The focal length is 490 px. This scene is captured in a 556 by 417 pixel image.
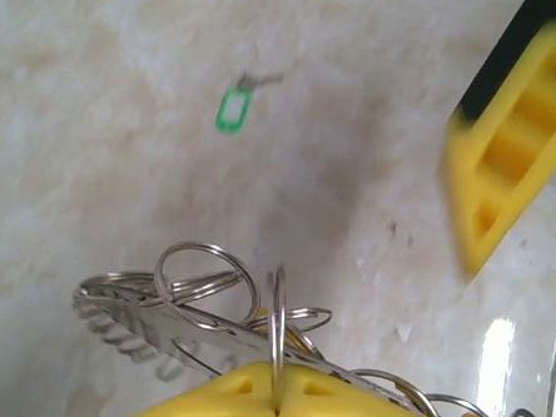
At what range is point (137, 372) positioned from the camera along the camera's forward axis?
322 mm

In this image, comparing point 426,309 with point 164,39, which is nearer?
point 426,309

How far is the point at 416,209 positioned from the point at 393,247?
39 mm

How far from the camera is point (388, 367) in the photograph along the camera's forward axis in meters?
0.33

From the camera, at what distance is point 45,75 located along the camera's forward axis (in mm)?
447

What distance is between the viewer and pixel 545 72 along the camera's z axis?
112mm

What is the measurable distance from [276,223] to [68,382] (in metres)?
0.18

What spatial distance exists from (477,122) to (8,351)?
0.33m

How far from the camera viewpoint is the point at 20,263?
357mm

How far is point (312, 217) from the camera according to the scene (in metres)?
0.38

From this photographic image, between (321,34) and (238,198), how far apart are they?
0.656 ft

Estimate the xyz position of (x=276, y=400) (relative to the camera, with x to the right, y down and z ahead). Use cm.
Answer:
(0.0, 2.9, 7.5)

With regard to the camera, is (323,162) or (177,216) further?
(323,162)

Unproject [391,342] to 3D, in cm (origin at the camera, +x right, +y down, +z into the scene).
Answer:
(7.7, 9.1, 33.5)

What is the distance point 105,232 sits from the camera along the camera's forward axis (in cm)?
37.1

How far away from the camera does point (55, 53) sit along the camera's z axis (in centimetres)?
46.1

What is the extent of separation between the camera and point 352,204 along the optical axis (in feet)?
1.27

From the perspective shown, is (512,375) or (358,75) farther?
(358,75)

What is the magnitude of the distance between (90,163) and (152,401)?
0.20 meters

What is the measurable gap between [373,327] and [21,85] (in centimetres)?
36.8

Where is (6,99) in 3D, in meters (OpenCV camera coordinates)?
(-0.241, -0.097, 0.432)

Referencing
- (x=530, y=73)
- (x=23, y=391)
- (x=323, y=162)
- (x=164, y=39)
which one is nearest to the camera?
(x=530, y=73)

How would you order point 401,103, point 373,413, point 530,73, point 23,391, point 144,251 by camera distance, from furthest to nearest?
point 401,103 → point 144,251 → point 23,391 → point 530,73 → point 373,413
